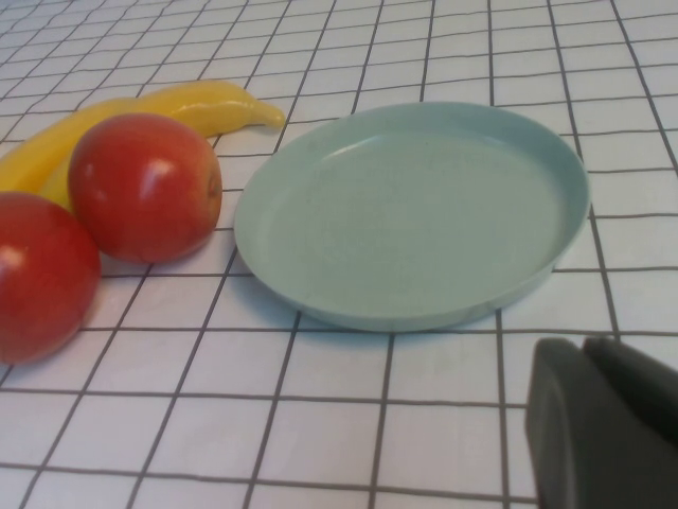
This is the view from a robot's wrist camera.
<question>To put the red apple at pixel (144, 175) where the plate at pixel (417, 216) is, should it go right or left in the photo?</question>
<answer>right</answer>
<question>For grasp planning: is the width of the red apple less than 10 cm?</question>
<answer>yes</answer>
